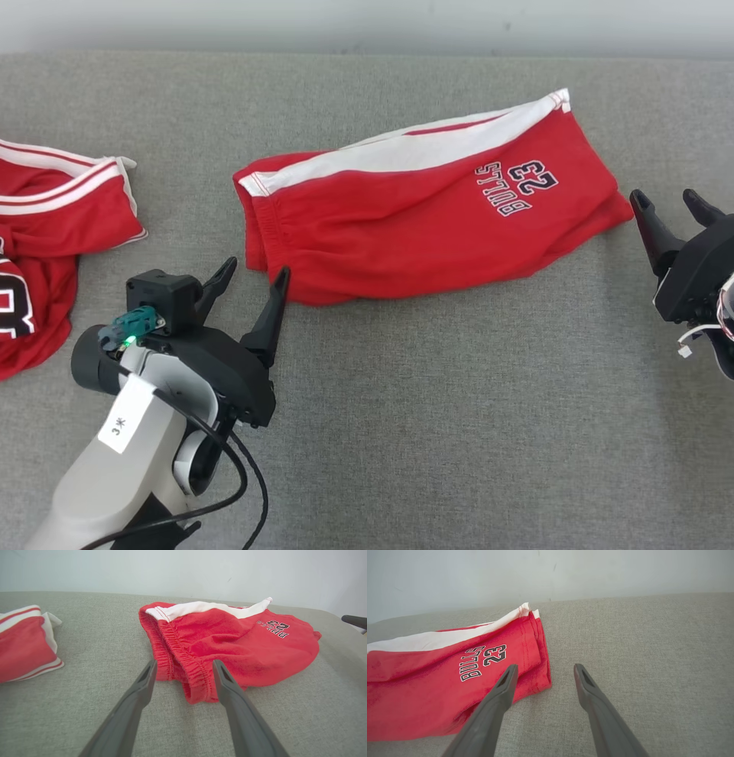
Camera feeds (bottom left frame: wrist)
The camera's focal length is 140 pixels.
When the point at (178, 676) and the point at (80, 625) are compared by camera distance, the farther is the point at (80, 625).
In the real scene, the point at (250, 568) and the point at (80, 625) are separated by 49.9 centimetres, point to point.
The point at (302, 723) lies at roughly 14.4 centimetres from the camera.
